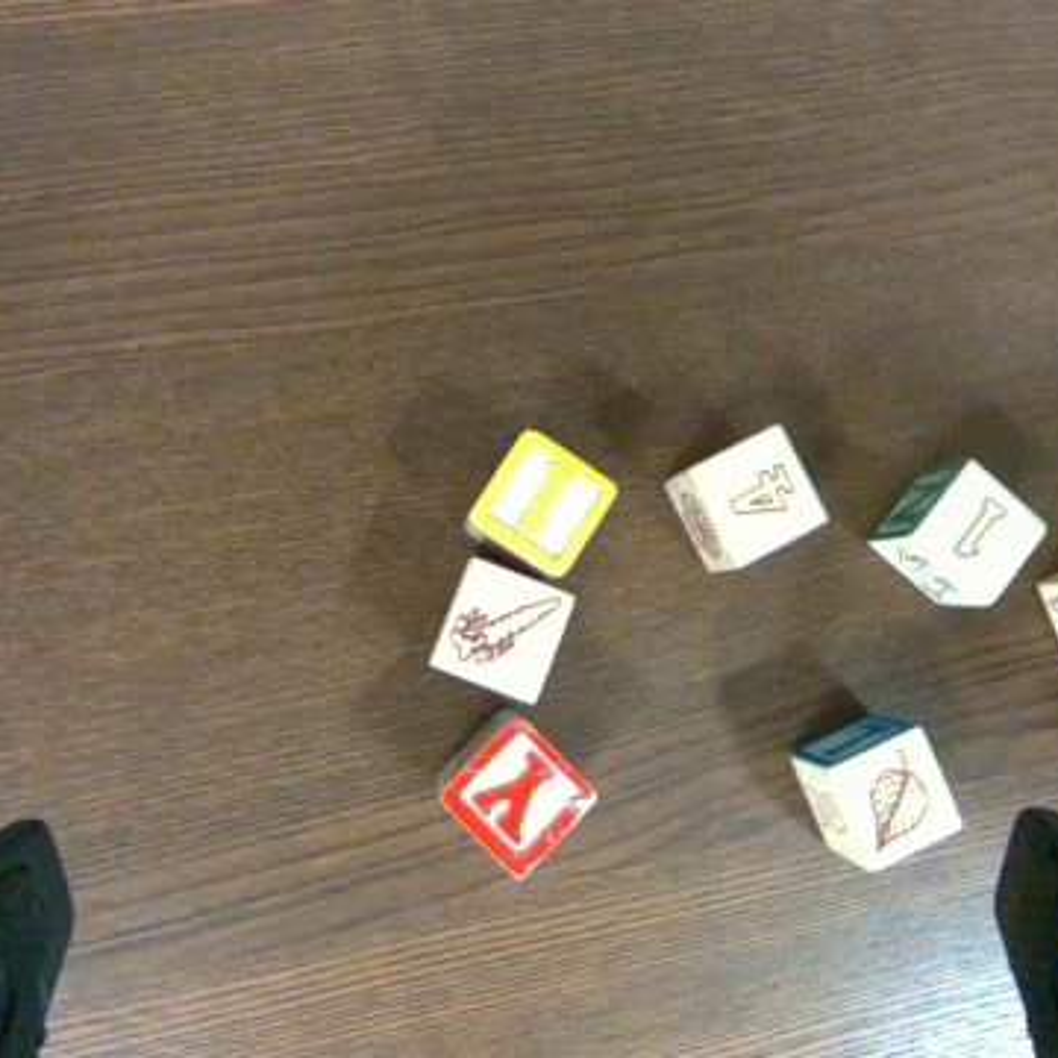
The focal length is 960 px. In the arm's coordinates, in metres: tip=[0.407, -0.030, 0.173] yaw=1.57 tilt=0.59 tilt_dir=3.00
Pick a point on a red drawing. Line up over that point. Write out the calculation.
Red drawing: pixel (474, 645)
Spot straight below the gripper: (482, 733)
Offset right in the image ~ -0.003 m
Offset up in the image ~ 0.023 m
Image right, in the arm's axes = (cos(yaw), sin(yaw)) = (cos(1.57), sin(1.57)) = (0.001, 1.000)
Image up, in the arm's axes = (-sin(yaw), cos(yaw)) = (-1.000, 0.001)
Move = offset right * image right + offset up * image up = -0.003 * (0.001, 1.000) + 0.023 * (-1.000, 0.001) = (-0.023, -0.003) m
New position = tip + move = (0.407, -0.030) + (-0.023, -0.003) = (0.384, -0.033) m
Distance to move = sqrt((-0.023)**2 + (-0.003)**2) = 0.023 m
Lined up before the move (within 0.02 m)? 0.023 >= 0.02, so no
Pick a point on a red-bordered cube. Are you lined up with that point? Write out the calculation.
Red-bordered cube: pixel (515, 792)
Spot straight below the gripper: (482, 733)
Offset right in the image ~ 0.008 m
Offset up in the image ~ -0.014 m
Image right, in the arm's axes = (cos(yaw), sin(yaw)) = (cos(1.57), sin(1.57)) = (0.001, 1.000)
Image up, in the arm's axes = (-sin(yaw), cos(yaw)) = (-1.000, 0.001)
Move = offset right * image right + offset up * image up = 0.008 * (0.001, 1.000) + (-0.014) * (-1.000, 0.001) = (0.014, 0.008) m
New position = tip + move = (0.407, -0.030) + (0.014, 0.008) = (0.421, -0.022) m
Distance to move = sqrt(0.014**2 + 0.008**2) = 0.016 m
Lined up (within 0.02 m)? 0.016 < 0.02, so yes
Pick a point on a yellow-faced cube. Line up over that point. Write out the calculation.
Yellow-faced cube: pixel (542, 509)
Spot straight below the gripper: (482, 733)
Offset right in the image ~ 0.015 m
Offset up in the image ~ 0.059 m
Image right, in the arm's axes = (cos(yaw), sin(yaw)) = (cos(1.57), sin(1.57)) = (0.001, 1.000)
Image up, in the arm's axes = (-sin(yaw), cos(yaw)) = (-1.000, 0.001)
Move = offset right * image right + offset up * image up = 0.015 * (0.001, 1.000) + 0.059 * (-1.000, 0.001) = (-0.059, 0.015) m
New position = tip + move = (0.407, -0.030) + (-0.059, 0.015) = (0.348, -0.015) m
Distance to move = sqrt((-0.059)**2 + 0.015**2) = 0.061 m
Lined up before the move (within 0.02 m)? 0.061 >= 0.02, so no
